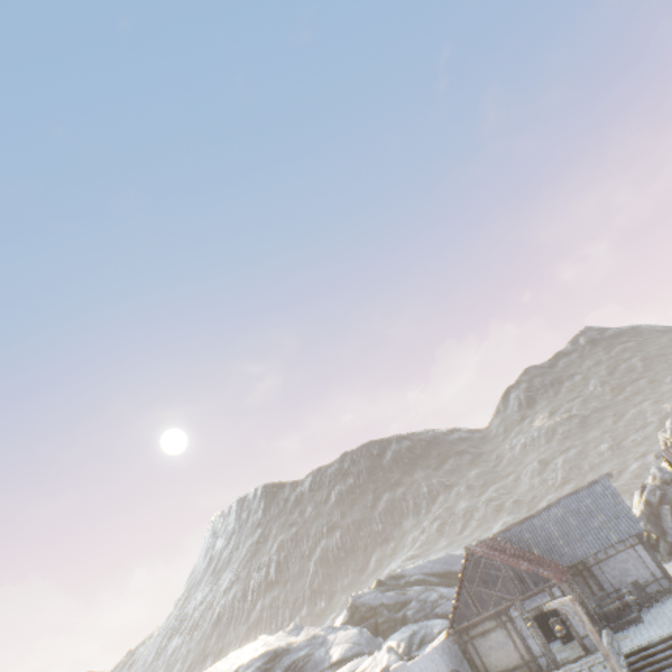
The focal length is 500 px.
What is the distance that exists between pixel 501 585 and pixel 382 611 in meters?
20.2

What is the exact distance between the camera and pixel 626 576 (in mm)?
26125

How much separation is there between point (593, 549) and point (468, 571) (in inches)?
294

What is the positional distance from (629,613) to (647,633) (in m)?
3.75

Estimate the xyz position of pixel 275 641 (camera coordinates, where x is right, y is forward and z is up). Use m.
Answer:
(-4.61, 35.67, -22.97)

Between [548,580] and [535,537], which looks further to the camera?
[535,537]

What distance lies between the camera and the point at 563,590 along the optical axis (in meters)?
22.6

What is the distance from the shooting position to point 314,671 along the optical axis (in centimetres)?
3117

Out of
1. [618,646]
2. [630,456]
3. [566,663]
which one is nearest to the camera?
[618,646]

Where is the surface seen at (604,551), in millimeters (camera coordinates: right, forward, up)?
(14143, 26601, -11566)

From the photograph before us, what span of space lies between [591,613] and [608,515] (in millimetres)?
5404

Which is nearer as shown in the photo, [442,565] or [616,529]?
[616,529]

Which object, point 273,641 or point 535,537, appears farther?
point 273,641

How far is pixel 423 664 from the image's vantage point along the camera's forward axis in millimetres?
21054

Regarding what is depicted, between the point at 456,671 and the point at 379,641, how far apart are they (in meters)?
14.9

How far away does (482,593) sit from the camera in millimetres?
23580

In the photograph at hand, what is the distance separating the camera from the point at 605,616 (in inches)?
978

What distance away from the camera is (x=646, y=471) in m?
70.5

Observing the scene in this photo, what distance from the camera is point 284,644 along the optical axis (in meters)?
34.5

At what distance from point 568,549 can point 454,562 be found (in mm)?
19211

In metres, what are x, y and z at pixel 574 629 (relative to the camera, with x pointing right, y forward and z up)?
(10.51, 21.93, -13.11)

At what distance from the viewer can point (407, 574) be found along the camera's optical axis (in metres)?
43.7

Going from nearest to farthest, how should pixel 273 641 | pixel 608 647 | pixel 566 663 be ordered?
pixel 608 647 → pixel 566 663 → pixel 273 641
